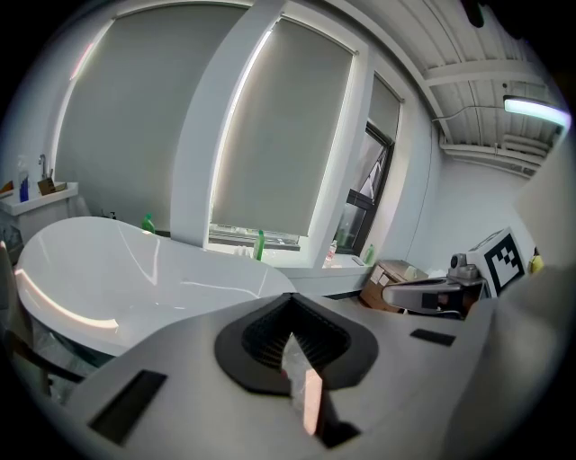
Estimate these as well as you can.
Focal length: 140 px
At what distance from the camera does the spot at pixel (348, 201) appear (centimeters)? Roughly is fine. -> 130 cm.
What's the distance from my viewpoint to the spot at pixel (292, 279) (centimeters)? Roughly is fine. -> 102 cm.
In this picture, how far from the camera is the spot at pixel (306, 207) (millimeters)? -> 1062 mm.
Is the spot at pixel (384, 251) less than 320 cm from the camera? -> Yes.
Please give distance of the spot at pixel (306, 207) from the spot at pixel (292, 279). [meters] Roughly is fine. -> 0.59 m.
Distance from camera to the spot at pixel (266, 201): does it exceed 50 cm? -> Yes.
